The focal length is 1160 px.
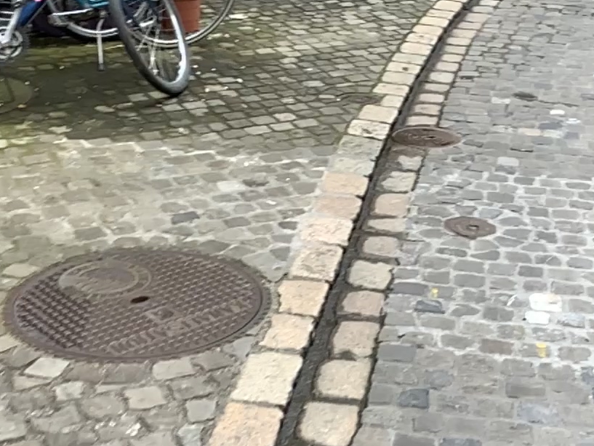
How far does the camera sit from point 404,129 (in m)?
4.85

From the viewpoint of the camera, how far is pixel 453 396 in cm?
293

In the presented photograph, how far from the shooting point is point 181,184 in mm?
4156

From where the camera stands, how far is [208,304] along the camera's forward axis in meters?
3.28

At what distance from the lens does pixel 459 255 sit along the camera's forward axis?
12.3ft

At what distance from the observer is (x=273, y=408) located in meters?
2.78

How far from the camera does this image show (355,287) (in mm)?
3491

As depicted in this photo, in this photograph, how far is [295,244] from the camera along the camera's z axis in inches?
145

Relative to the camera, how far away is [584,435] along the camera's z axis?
2775 millimetres
